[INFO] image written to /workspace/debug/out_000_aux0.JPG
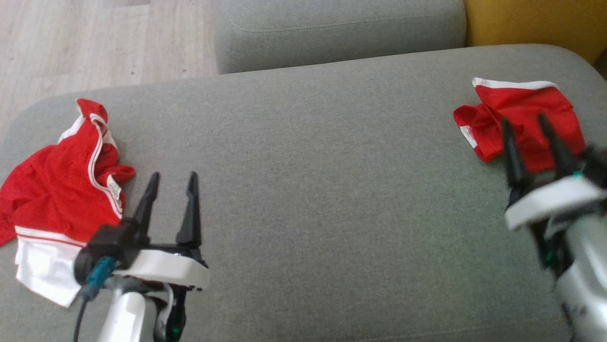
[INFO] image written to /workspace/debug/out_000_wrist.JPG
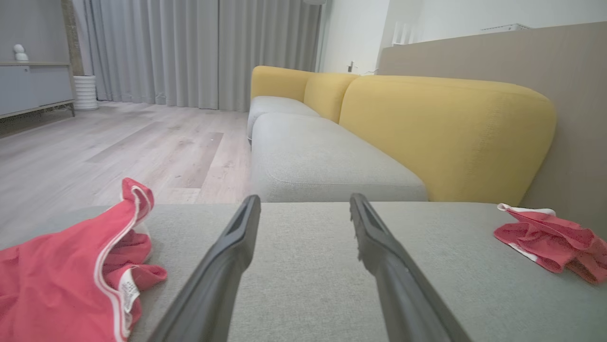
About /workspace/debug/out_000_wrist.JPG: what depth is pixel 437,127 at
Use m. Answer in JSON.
{"answer_m": 0.81}
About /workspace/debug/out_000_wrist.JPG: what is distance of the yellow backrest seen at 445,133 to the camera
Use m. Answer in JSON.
{"answer_m": 0.78}
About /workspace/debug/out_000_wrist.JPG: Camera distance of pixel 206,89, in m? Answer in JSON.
{"answer_m": 3.42}
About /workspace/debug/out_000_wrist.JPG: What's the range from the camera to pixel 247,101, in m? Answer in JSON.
{"answer_m": 3.60}
